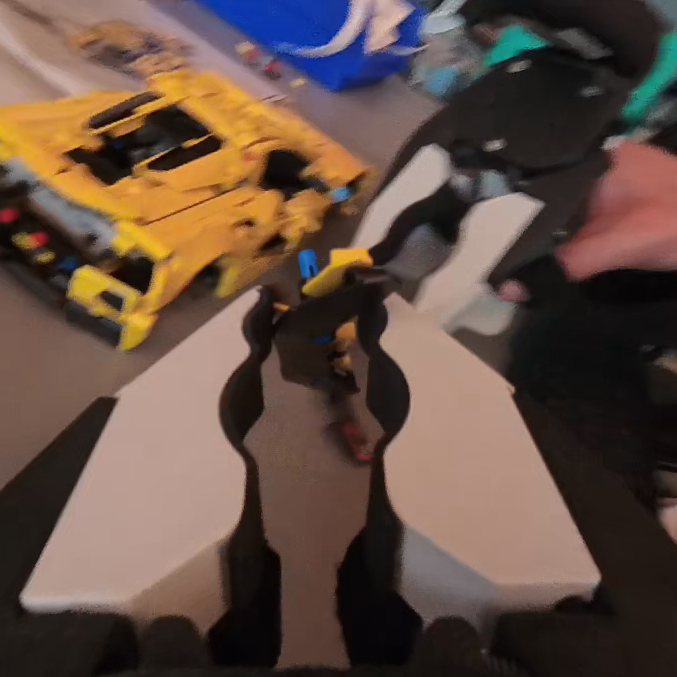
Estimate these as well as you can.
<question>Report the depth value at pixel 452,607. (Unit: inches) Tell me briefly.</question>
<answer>Maybe 2.7 in.</answer>
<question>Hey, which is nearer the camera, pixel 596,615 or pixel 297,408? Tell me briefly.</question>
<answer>pixel 596,615</answer>
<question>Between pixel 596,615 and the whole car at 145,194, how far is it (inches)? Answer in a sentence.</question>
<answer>I get 8.4 in.</answer>
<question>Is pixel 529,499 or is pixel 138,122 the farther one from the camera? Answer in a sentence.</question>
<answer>Pixel 138,122 sits farther back.</answer>
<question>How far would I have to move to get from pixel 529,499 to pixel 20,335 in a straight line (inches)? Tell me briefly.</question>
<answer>Best guess: 7.9 in.</answer>
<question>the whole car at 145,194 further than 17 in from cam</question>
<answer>Nope</answer>
